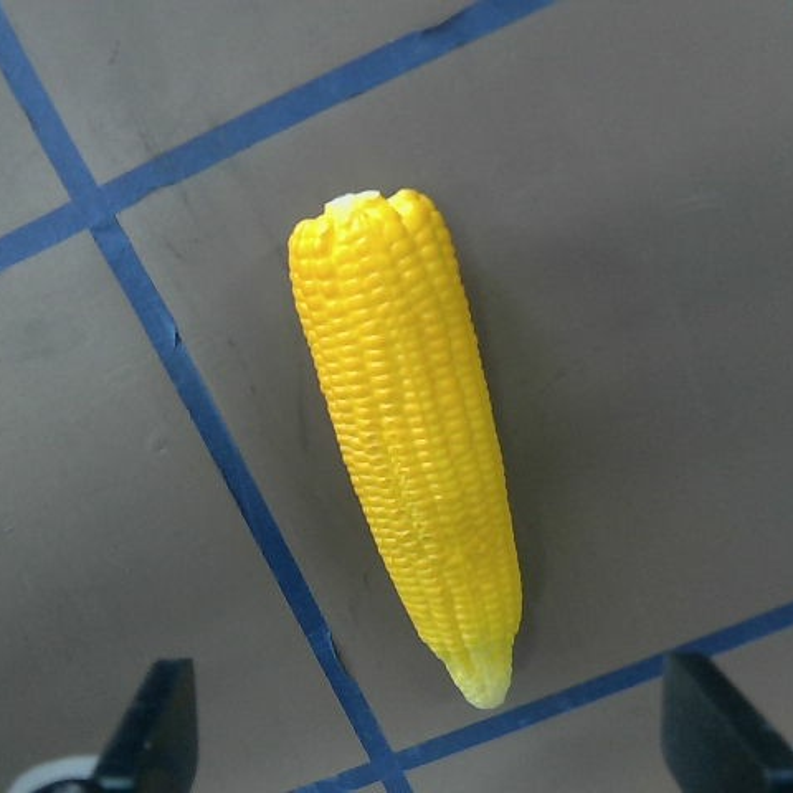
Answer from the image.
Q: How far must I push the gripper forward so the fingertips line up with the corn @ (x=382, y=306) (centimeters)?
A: Around 6.6 cm
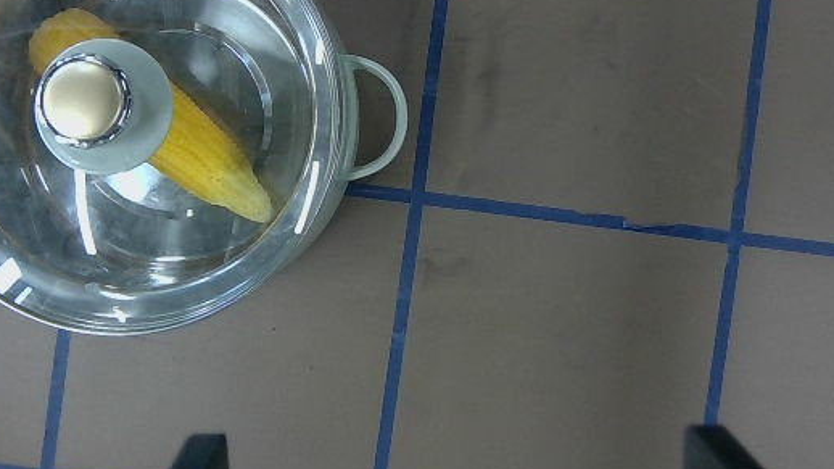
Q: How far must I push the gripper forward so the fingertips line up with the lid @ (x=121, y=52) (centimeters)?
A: Around 22.2 cm
